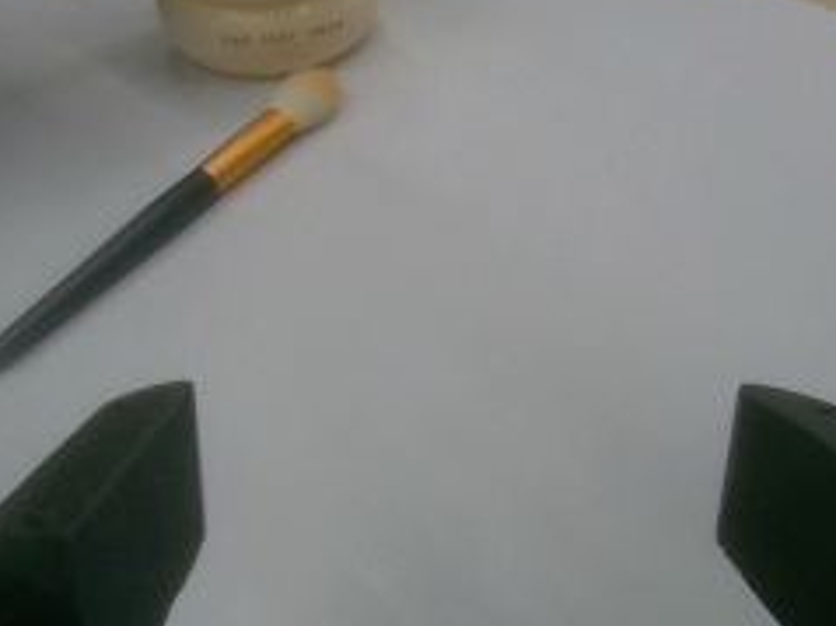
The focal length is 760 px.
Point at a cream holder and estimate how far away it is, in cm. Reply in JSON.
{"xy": [264, 15], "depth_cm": 31.7}
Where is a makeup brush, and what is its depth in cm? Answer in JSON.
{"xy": [306, 103], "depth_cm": 30.3}
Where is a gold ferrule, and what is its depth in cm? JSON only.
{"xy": [260, 138], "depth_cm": 29.2}
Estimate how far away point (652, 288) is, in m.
0.242
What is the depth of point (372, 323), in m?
0.239
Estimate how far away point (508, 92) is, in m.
0.324
